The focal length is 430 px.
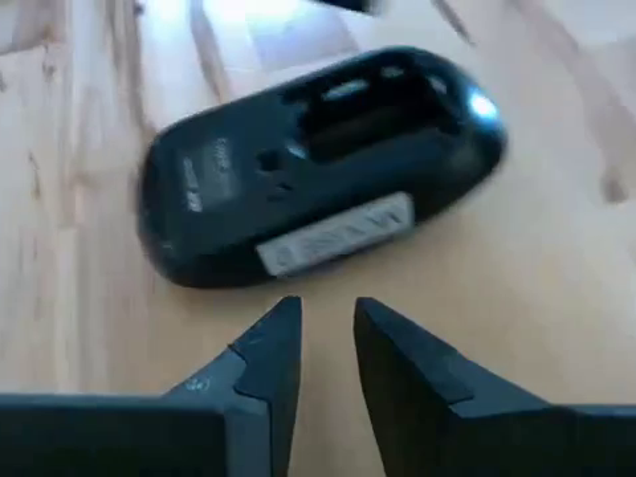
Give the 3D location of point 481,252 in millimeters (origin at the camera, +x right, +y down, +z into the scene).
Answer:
(50, 4, 134)

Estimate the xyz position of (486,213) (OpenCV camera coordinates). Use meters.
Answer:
(0.054, -0.008, 0.142)

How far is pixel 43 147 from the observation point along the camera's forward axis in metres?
0.161

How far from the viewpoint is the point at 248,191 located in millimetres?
117

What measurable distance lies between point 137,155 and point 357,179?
3.58 inches

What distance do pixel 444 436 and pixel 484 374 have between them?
14 mm

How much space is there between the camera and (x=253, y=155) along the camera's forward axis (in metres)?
0.124

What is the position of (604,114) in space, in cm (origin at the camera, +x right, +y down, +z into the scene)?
(10.5, -4.5, 16.3)

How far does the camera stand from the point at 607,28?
190mm

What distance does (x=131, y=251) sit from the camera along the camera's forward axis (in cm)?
13.6

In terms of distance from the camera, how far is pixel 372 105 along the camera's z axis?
0.131m

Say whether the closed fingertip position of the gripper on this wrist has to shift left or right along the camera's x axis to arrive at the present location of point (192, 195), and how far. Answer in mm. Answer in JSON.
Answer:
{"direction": "left", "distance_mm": 39}

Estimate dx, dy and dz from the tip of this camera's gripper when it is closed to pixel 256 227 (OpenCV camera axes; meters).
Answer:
(-0.019, -0.023, 0.003)

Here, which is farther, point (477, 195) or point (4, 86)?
point (4, 86)

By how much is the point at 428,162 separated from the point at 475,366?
6.2 cm

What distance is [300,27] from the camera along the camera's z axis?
7.76 inches

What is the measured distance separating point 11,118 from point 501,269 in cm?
19.6

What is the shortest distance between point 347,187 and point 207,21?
139 mm

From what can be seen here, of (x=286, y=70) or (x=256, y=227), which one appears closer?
(x=256, y=227)

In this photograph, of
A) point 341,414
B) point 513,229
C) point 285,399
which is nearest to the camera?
point 285,399

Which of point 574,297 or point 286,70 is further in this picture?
point 286,70

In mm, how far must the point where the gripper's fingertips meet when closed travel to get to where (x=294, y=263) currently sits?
19

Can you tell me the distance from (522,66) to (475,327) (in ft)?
0.383

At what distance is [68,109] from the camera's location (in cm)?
17.2

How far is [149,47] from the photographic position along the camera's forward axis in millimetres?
192

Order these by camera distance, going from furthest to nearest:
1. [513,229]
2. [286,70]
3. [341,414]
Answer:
1. [286,70]
2. [513,229]
3. [341,414]

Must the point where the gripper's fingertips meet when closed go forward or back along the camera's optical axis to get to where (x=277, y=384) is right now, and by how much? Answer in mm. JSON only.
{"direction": "back", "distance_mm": 47}
